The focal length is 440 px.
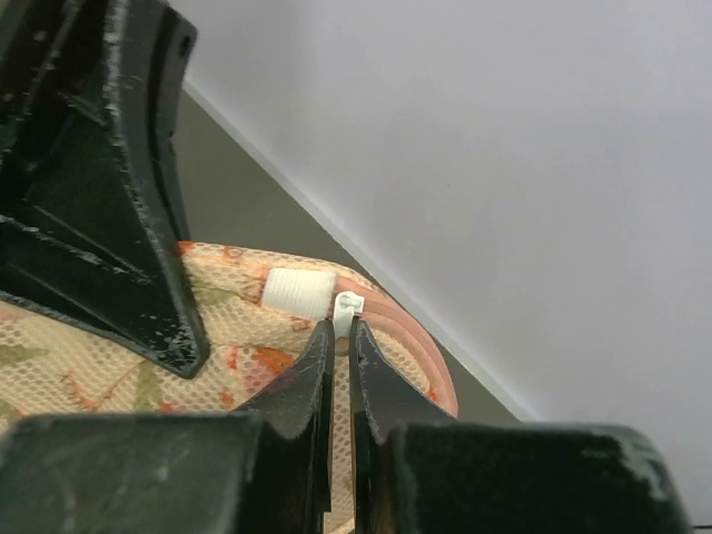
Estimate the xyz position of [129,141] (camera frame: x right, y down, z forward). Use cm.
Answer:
(-6.5, -3.7, 12.5)

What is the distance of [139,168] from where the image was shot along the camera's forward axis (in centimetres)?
13.0

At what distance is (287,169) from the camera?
72.9 cm

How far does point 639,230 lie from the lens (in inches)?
18.69

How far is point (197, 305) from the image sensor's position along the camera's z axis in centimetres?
15.2

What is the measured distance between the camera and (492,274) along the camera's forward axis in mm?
606

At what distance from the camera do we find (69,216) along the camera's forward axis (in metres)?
0.135

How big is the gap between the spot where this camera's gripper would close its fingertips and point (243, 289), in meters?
0.038

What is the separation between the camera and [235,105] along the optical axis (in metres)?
0.728

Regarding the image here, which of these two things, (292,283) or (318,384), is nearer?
(318,384)

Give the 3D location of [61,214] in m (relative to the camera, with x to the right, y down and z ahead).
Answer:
(-0.092, -0.018, 0.134)

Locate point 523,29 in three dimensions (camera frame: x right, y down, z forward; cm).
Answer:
(17.3, -24.9, 44.5)

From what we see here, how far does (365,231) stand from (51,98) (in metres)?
0.592

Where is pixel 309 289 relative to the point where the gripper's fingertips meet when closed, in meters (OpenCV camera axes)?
(-0.012, -0.014, 0.002)

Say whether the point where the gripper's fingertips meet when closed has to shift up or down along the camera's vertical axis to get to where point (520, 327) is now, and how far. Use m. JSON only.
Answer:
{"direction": "down", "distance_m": 0.061}

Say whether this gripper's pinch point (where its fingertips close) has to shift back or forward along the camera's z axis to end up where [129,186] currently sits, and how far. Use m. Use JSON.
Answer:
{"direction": "back", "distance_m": 0.020}

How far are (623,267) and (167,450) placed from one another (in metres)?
0.572

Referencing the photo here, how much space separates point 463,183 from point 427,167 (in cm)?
5.3

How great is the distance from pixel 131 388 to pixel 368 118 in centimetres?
51.8

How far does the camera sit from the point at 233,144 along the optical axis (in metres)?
0.714

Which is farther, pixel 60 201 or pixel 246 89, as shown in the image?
pixel 246 89

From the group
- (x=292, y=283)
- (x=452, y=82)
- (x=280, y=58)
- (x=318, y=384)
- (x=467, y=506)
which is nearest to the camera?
(x=467, y=506)

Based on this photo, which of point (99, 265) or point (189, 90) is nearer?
point (99, 265)

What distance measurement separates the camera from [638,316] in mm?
520

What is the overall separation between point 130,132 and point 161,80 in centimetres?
2.5

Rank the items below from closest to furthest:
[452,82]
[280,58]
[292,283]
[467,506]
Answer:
[467,506]
[292,283]
[452,82]
[280,58]

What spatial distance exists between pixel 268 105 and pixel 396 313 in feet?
2.014
